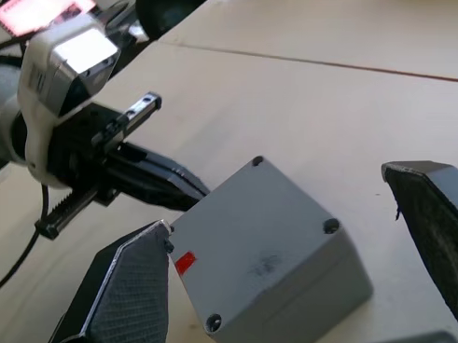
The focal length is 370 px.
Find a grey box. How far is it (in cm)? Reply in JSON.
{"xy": [272, 274], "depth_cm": 14.8}
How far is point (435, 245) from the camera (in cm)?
7.9
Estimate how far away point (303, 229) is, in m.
0.16
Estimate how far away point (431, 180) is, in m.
0.08
